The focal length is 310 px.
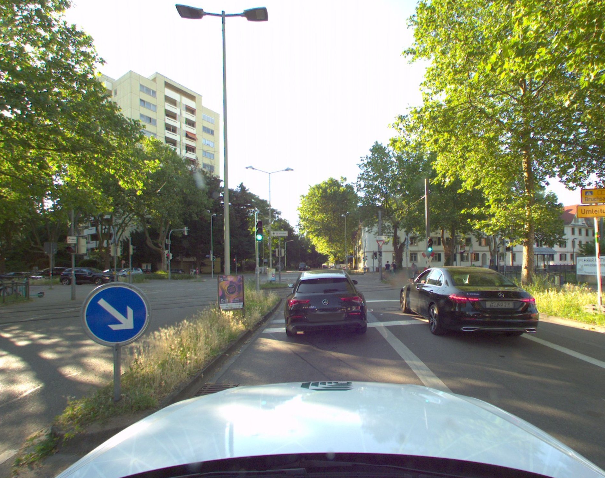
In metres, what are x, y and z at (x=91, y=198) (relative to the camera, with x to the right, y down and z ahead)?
(-11.77, -2.18, 18.60)

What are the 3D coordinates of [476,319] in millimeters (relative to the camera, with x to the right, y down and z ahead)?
(3102, 1415, 5258)

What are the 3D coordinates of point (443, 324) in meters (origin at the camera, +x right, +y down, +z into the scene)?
(2.76, 1.65, 5.79)

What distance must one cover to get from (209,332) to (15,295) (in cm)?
1569

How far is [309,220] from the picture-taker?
66.1 meters

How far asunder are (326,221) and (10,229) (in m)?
46.5

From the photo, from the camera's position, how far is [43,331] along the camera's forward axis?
8.47 meters

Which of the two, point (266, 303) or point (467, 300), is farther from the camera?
point (266, 303)

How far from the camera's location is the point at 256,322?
7895 millimetres

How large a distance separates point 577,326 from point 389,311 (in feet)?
15.3

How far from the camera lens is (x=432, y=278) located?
7112 millimetres

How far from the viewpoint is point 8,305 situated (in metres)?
14.3

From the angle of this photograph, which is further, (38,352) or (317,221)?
(317,221)

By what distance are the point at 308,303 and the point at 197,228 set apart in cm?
5754

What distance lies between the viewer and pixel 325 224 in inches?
2440

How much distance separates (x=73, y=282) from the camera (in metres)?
27.3

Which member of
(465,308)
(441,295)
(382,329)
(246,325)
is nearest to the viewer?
(465,308)

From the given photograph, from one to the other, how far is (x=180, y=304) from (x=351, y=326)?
9938 millimetres

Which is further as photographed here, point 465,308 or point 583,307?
point 583,307

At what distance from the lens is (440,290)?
20.6ft

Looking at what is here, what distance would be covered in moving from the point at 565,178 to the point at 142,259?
5622 centimetres

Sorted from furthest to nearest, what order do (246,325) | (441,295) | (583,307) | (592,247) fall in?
(592,247) → (583,307) → (246,325) → (441,295)

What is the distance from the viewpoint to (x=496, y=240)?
48272mm
